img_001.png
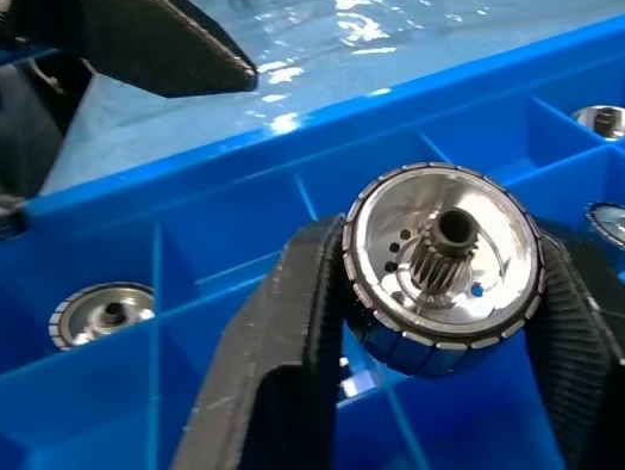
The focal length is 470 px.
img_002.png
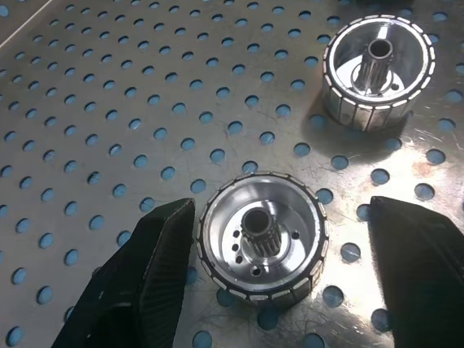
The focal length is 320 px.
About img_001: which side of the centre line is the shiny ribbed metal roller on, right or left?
right
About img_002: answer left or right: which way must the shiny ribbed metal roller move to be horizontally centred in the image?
left
